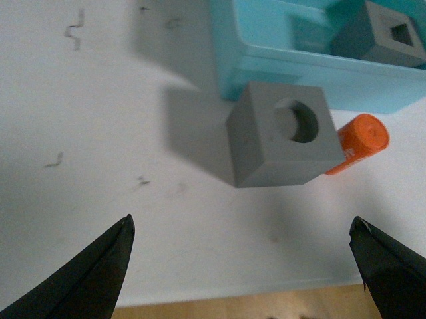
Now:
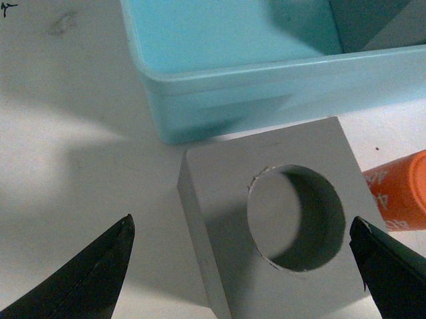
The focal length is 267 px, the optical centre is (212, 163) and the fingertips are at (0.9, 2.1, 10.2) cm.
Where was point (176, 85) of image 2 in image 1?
[251, 49]
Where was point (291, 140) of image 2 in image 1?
[298, 91]
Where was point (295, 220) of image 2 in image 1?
[295, 130]
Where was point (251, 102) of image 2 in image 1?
[279, 75]
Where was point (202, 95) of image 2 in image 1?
[259, 60]
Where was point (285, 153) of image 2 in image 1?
[294, 95]
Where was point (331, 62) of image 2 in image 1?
[327, 58]
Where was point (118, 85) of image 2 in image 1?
[199, 61]
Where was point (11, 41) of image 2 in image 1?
[144, 26]
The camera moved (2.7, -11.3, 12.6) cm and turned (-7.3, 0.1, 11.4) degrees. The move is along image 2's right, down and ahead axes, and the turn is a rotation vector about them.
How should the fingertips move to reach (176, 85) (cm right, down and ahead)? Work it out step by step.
Match in image 1: (251, 49)
Lens distortion: small
Without the rotation = (251, 49) rotated by (7.3, -0.1, -11.4) degrees = (225, 0)
Disparity in y = 0 - 85 = -85 px
Pixels from centre = 0 - 163 = -163 px
Depth = (focal length * move down - pixels from centre * move ahead) / disparity = (267 * (-11.3) - (-163) * 12.6) / (-85) = (-3017.1 - (-2053.8)) / (-85) = -963.3 / (-85) = 11.3 cm
Right of the camera = (x - centre x) * depth / focal length = (176 - 212) * 11.3 / 267 = -1.5 cm
Down from the camera = (y - centre y) * depth / focal length = (85 - 163) * 11.3 / 267 = -3.3 cm
From the fingertips = (right, down, depth) - fingertips = (-1.5, -3.3, 11.3) - (0.9, 2.1, 10.2) = (-2.4, -5.4, 1.1) cm
Is that point where the fingertips would close? no
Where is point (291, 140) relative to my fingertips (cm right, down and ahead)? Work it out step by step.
Match in image 1: (298, 91)
Lens distortion: small
Without the rotation = (298, 91) rotated by (7.3, -0.1, -11.4) degrees = (281, 37)
Disparity in y = 37 - 140 = -103 px
Pixels from centre = 37 - 163 = -126 px
Depth = (focal length * move down - pixels from centre * move ahead) / disparity = (267 * (-11.3) - (-126) * 12.6) / (-103) = (-3017.1 - (-1587.6)) / (-103) = -1429.5 / (-103) = 13.9 cm
Right of the camera = (x - centre x) * depth / focal length = (291 - 212) * 13.9 / 267 = 4.1 cm
Down from the camera = (y - centre y) * depth / focal length = (140 - 163) * 13.9 / 267 = -1.2 cm
From the fingertips = (right, down, depth) - fingertips = (4.1, -1.2, 13.9) - (0.9, 2.1, 10.2) = (3.2, -3.3, 3.7) cm
Is that point where the fingertips would close? no
